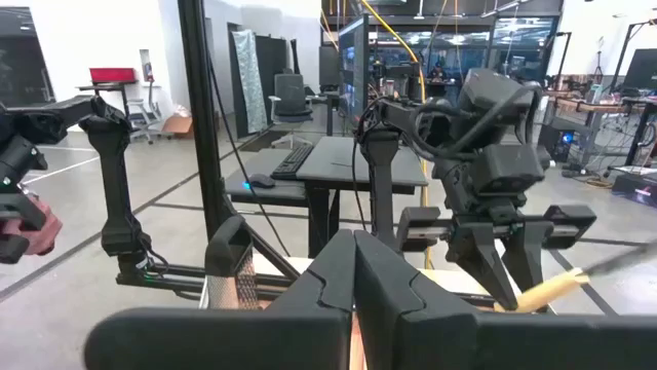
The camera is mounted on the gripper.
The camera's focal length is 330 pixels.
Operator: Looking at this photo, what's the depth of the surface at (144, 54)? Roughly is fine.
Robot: ~5.4 m.
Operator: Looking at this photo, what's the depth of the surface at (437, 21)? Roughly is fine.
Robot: ~6.0 m.
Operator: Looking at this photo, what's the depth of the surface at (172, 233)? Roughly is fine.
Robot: ~2.7 m.
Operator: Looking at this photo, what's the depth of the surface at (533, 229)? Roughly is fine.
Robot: ~0.3 m.
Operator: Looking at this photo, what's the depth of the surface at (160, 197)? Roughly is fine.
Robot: ~3.4 m.
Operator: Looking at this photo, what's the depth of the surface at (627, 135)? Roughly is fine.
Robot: ~4.5 m.
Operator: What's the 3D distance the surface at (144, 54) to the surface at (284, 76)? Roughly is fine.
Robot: ~2.4 m.
